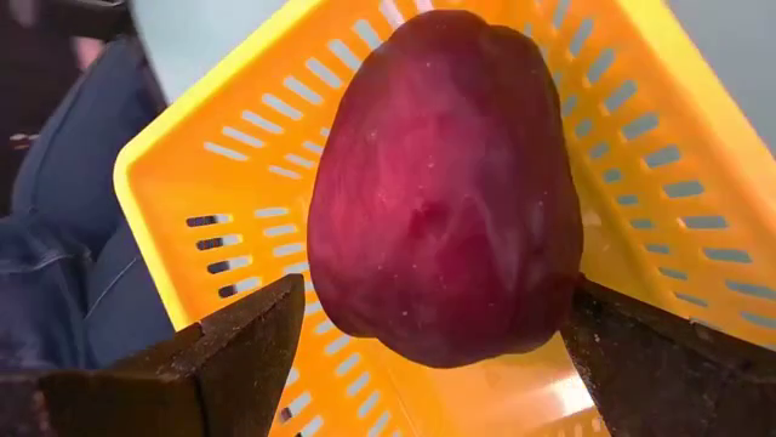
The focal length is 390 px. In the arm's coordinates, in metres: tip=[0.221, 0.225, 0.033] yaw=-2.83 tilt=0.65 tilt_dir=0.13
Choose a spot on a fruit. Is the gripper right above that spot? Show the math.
Fruit: pixel (445, 225)
Going straight down, the gripper lands at: (426, 287)
Offset right in the image ≈ 0.019 m
Offset up in the image ≈ 0.026 m
Image right, in the arm's axes = (cos(yaw), sin(yaw)) = (cos(-2.83), sin(-2.83)) = (-0.952, -0.307)
Image up, in the arm's axes = (-sin(yaw), cos(yaw)) = (0.307, -0.952)
Move = offset right × image right + offset up × image up = 0.019 × (-0.952, -0.307) + 0.026 × (0.307, -0.952) = (-0.010, -0.031) m
Target = tip + move = (0.221, 0.225) + (-0.010, -0.031) = (0.211, 0.194) m
Distance to move = √((-0.010)² + (-0.031)²) = 0.033 m
Lined up (within 0.02 m)? 0.033 ≥ 0.02, so no
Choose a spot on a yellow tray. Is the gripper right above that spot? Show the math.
Yellow tray: pixel (667, 108)
Going straight down, the gripper lands at: (426, 287)
Offset right in the image ≈ 0.050 m
Offset up in the image ≈ 0.047 m
Image right, in the arm's axes = (cos(yaw), sin(yaw)) = (cos(-2.83), sin(-2.83)) = (-0.952, -0.307)
Image up, in the arm's axes = (-sin(yaw), cos(yaw)) = (0.307, -0.952)
Move = offset right × image right + offset up × image up = 0.050 × (-0.952, -0.307) + 0.047 × (0.307, -0.952) = (-0.033, -0.060) m
Target = tip + move = (0.221, 0.225) + (-0.033, -0.060) = (0.188, 0.165) m
Distance to move = √((-0.033)² + (-0.060)²) = 0.068 m
Lined up (within 0.02 m)? 0.068 ≥ 0.02, so no
